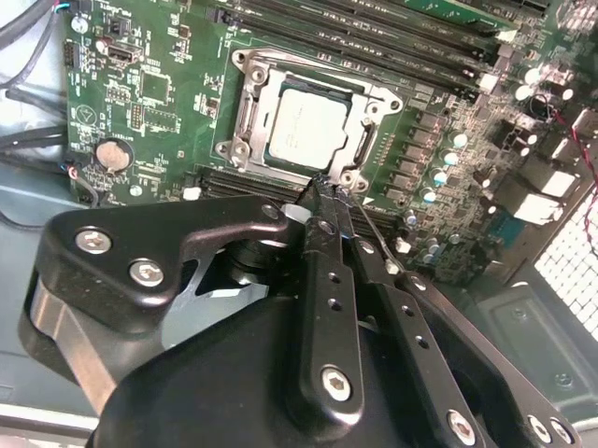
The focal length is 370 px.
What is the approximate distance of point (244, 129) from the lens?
22.3 cm

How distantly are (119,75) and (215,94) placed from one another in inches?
2.20

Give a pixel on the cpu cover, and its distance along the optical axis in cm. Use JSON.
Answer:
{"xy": [250, 112], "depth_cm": 21.8}

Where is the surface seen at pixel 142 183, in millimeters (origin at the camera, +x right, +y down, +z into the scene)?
(-105, -26, 250)

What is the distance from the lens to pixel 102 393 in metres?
0.06

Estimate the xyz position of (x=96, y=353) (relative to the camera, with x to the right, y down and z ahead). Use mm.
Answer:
(-35, 23, 63)

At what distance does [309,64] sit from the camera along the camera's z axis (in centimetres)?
20.7

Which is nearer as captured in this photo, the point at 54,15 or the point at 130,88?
the point at 54,15

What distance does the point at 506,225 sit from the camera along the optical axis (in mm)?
256

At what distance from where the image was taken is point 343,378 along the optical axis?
0.06 metres

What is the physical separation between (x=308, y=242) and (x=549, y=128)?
0.20m

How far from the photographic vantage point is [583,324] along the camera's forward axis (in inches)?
7.70

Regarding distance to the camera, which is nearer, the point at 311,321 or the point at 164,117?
the point at 311,321

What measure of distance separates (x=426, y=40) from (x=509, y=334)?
173mm

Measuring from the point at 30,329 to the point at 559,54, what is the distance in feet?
0.87

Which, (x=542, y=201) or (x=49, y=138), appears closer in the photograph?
(x=542, y=201)

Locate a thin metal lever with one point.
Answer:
[382,243]

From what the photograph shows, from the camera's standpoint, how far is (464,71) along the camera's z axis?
8.10 inches

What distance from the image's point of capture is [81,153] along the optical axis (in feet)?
0.78

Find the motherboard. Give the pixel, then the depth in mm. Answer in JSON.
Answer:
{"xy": [150, 93], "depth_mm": 218}
